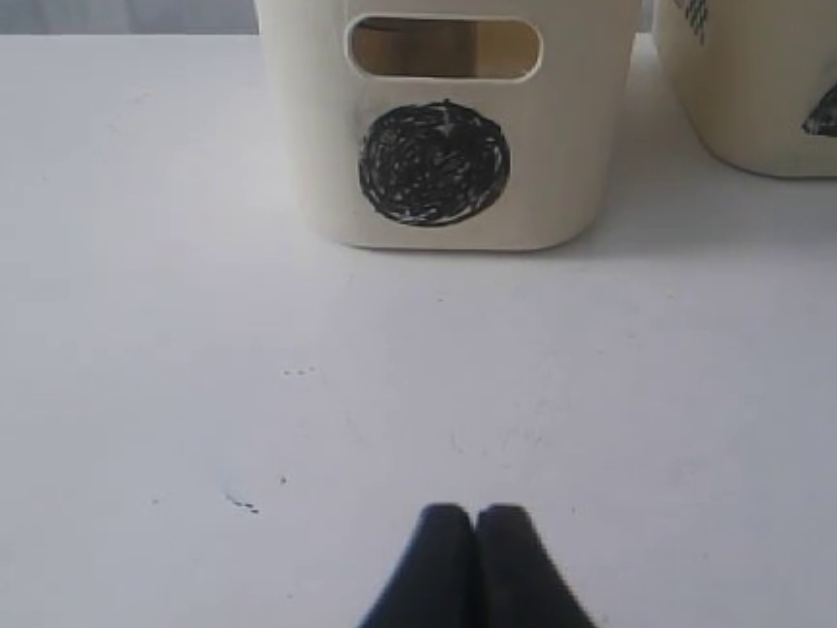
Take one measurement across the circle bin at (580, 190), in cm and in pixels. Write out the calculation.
True size ≈ 15.3 cm
Opposite edges: (267, 72), (624, 78)
Size in pixels = √((624 − 267)² + (78 − 72)²) = 357 px
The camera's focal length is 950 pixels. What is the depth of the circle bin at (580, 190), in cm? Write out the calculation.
Distance from the camera = focal length × true size / size in pixels = 950 × 15.3 / 357 = 40.7 cm
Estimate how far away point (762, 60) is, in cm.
47.5
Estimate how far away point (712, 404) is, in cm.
37.5
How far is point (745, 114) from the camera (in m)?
0.50
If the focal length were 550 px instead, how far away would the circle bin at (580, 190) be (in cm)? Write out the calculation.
Distance from the camera = focal length × true size / size in pixels = 550 × 15.3 / 357 = 23.6 cm
